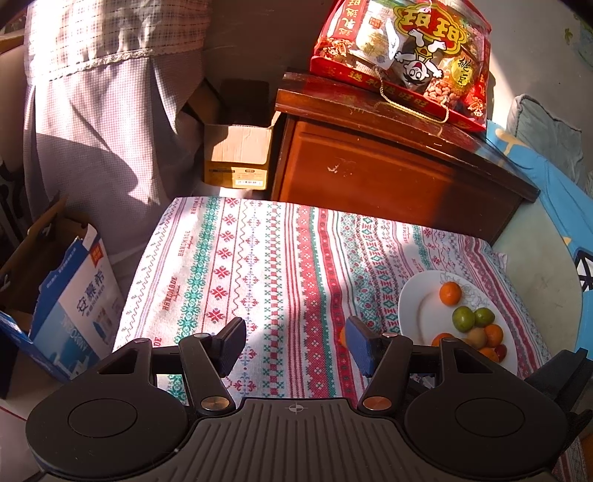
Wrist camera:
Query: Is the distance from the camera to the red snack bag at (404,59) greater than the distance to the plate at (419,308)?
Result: Yes.
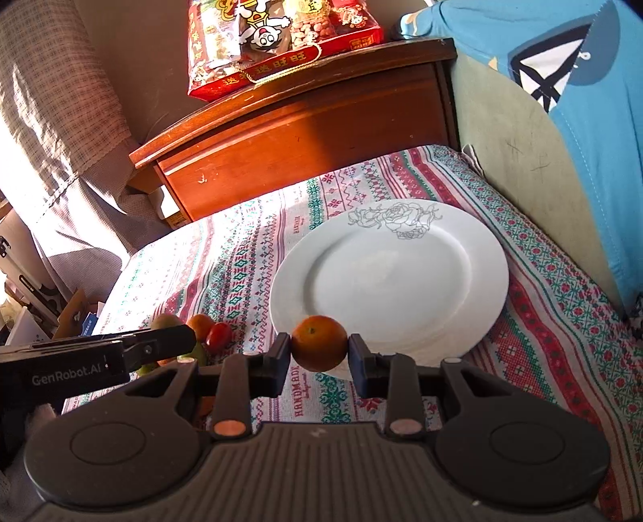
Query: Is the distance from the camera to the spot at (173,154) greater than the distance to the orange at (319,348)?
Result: Yes.
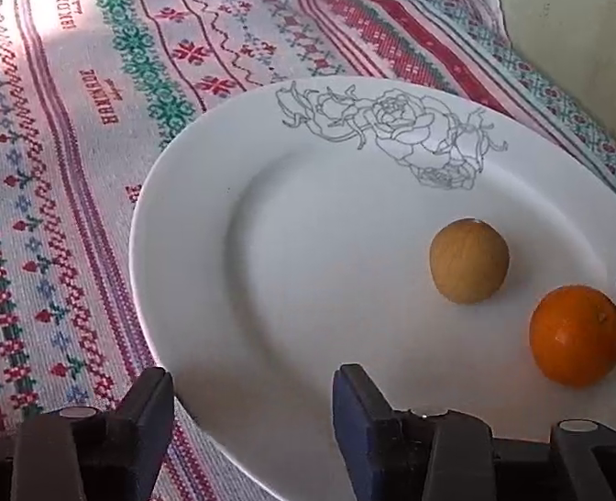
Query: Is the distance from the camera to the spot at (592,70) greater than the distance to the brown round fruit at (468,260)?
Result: Yes.
